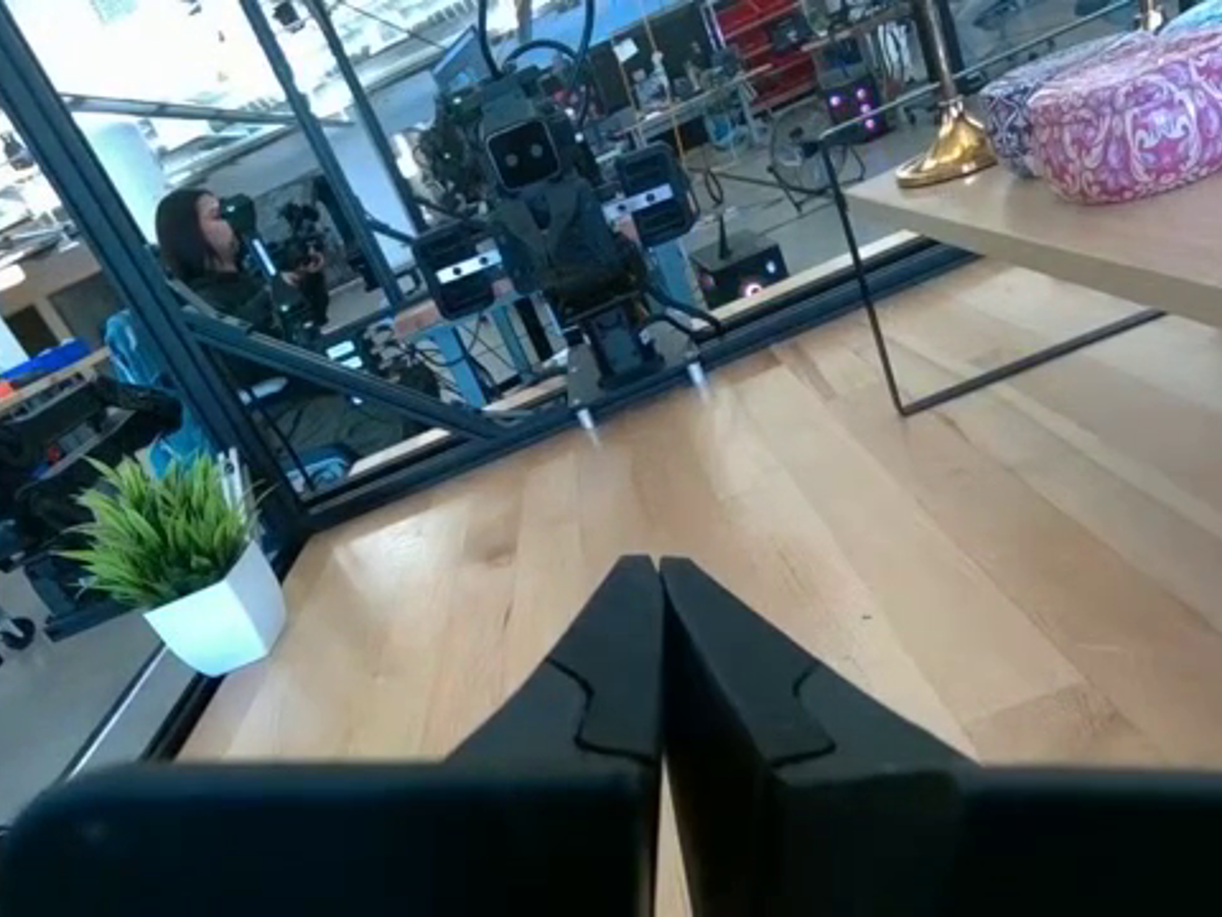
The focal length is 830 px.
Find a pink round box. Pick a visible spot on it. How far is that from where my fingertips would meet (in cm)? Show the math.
Where the fingertips would meet: at (665, 594), depth ~ 10.9 cm
Pink round box: at (1144, 115), depth ~ 25.0 cm
Ahead = object depth - fingertip depth = 25.0 - 10.9 = 14.1 cm
Right of the fingertips ~ 16.0 cm
Down from the fingertips ~ -12.1 cm
Total distance = sqrt(ahead**2 + right**2 + down**2) = sqrt(14.1**2 + 16.0**2 + (-12.1)**2) = 24.5 cm
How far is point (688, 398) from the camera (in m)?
0.708
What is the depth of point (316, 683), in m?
0.525
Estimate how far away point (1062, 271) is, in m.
0.258
